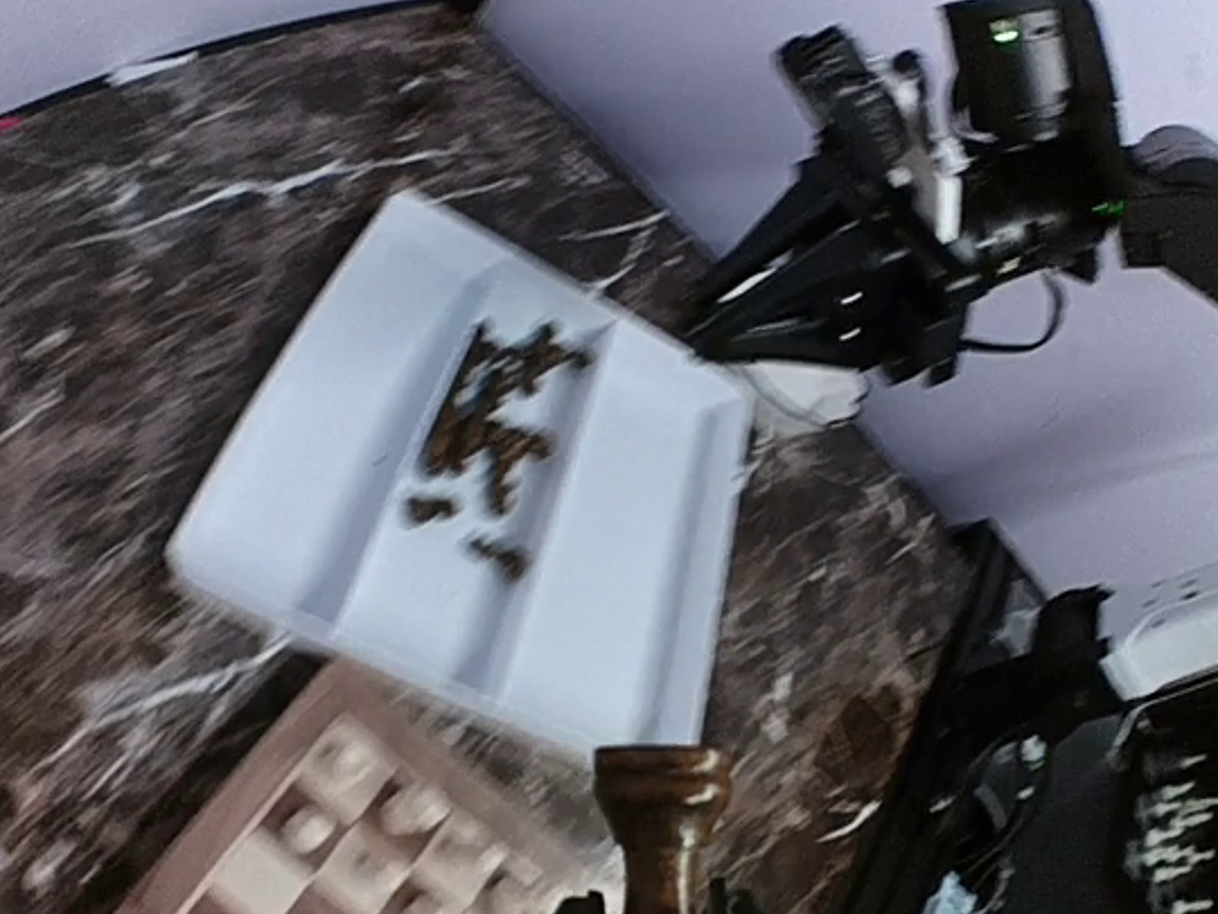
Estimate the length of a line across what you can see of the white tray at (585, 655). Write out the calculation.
True span ≈ 26.9 cm
Edge pixels: (271, 372), (715, 618)
Apparent span = sqrt((715 - 271)^2 + (618 - 372)^2) = 508 px
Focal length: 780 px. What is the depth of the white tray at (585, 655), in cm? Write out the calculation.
Depth = focal length * true span / apparent span = 780 * 26.9 / 508 = 41.3 cm
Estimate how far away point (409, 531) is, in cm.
37.2
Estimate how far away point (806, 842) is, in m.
0.43
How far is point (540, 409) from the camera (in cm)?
44.4
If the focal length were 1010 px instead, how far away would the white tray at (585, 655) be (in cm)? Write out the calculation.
Depth = focal length * true span / apparent span = 1010 * 26.9 / 508 = 53.5 cm
